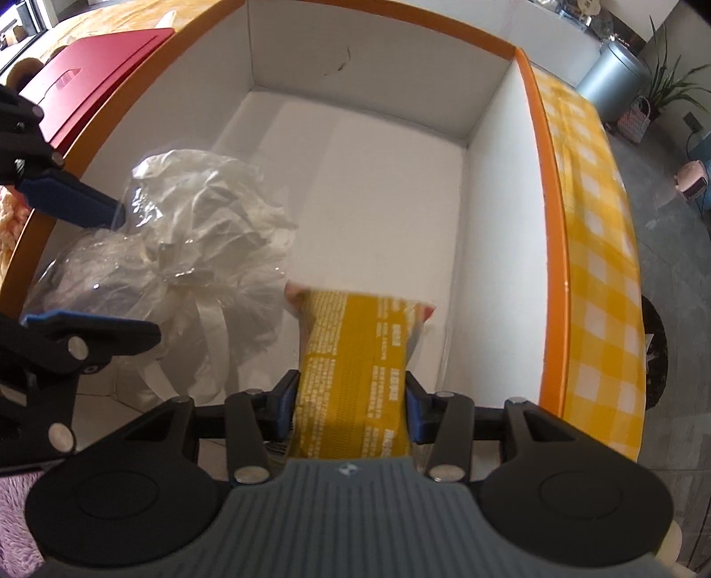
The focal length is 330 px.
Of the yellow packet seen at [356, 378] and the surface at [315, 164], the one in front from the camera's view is the yellow packet seen at [356, 378].
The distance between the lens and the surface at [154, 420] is 0.07 m.
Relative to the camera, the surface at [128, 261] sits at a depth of 0.10 m.
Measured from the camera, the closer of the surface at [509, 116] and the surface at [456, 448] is the surface at [456, 448].
